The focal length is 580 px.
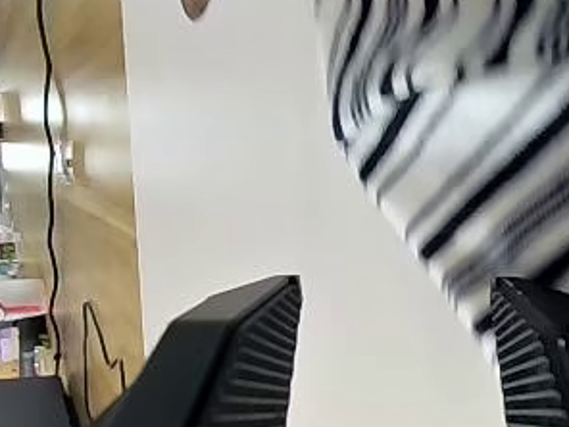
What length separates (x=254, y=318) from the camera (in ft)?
0.255

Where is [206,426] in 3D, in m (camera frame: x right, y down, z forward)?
(-0.008, 0.022, 0.062)

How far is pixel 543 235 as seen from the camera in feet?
0.287

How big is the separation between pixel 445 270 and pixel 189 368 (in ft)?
0.197

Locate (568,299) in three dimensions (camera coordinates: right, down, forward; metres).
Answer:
(0.041, 0.012, 0.077)

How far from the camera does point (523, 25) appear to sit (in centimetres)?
8.9

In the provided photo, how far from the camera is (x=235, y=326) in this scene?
74mm

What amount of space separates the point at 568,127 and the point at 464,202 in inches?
1.07

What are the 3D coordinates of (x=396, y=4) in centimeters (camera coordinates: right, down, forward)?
(2.3, -4.2, 12.0)

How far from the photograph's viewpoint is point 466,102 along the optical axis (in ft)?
0.335

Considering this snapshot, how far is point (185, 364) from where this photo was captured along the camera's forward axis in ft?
0.228

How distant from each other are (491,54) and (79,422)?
0.622 meters

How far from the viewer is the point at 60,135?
0.606 metres

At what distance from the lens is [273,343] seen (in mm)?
86

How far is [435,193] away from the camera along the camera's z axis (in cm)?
11.3
